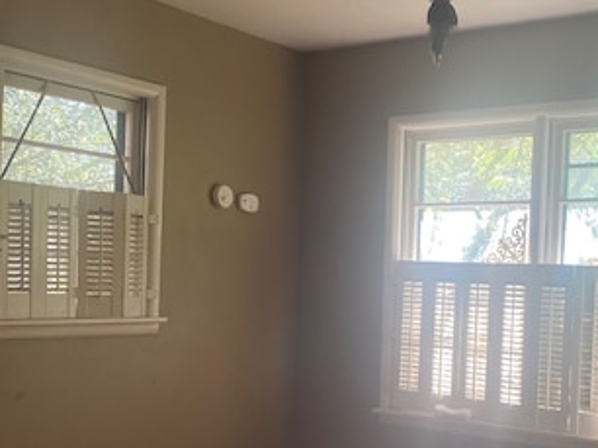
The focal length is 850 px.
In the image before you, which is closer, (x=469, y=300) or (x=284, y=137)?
(x=469, y=300)

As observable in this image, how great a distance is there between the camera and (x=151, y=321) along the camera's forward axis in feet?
13.0

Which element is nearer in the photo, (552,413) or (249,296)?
(552,413)

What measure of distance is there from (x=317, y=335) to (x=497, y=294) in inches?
46.1

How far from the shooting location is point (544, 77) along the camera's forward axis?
397cm

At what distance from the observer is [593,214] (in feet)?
12.4

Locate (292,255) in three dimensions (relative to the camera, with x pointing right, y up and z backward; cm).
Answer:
(-3, -18, -477)

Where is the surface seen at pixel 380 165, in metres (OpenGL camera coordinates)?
(0.43, 0.31, -4.50)

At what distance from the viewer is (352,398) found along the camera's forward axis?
4.48 m

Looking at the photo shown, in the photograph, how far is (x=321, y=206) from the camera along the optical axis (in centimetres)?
474

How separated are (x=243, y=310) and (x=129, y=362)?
2.53 ft

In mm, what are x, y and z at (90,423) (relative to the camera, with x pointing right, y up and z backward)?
(-913, -879, -3730)

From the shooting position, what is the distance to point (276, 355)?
15.2 feet

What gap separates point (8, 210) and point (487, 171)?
220 centimetres

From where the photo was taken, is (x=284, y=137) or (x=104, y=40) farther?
(x=284, y=137)

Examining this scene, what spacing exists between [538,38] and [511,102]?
32cm

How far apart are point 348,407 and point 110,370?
1344mm

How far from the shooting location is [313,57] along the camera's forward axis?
484 centimetres

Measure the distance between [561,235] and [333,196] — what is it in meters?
1.34

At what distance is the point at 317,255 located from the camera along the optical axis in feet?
15.5

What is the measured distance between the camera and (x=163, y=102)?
13.4ft
